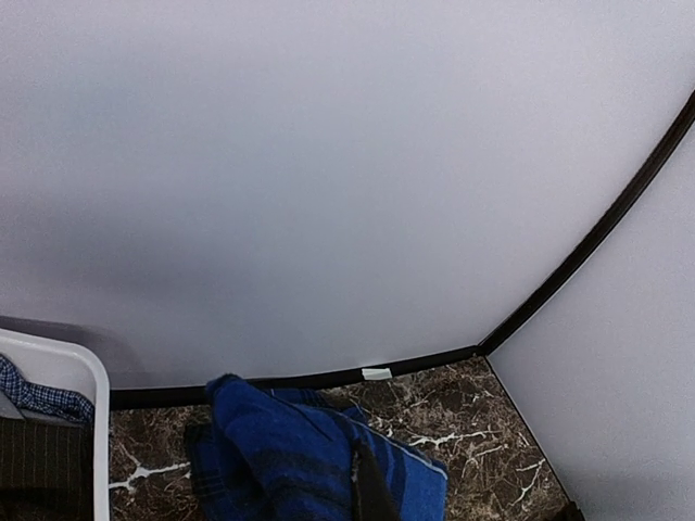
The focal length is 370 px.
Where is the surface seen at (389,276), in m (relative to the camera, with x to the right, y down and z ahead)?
(0.065, 0.018, 0.471)

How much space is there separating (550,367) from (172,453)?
2.606ft

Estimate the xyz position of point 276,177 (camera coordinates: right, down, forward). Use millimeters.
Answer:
(-50, -68, 293)

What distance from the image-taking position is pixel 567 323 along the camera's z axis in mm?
732

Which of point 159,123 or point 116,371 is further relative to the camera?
point 116,371

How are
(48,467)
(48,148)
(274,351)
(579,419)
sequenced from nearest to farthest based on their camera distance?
1. (48,148)
2. (48,467)
3. (274,351)
4. (579,419)

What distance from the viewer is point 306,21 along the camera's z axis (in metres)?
0.206

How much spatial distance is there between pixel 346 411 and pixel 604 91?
0.596 m

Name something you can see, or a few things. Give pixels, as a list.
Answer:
- bunched blue cloth (281,456)

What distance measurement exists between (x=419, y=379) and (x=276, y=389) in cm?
30.5

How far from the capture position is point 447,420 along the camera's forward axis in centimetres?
63.4

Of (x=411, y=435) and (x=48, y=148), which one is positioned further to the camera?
(x=411, y=435)

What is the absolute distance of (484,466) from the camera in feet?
1.910

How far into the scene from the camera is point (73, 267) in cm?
26.5

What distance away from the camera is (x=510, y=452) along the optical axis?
633 millimetres

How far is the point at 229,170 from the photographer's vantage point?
0.270m

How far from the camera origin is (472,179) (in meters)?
0.393

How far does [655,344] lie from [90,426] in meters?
0.928
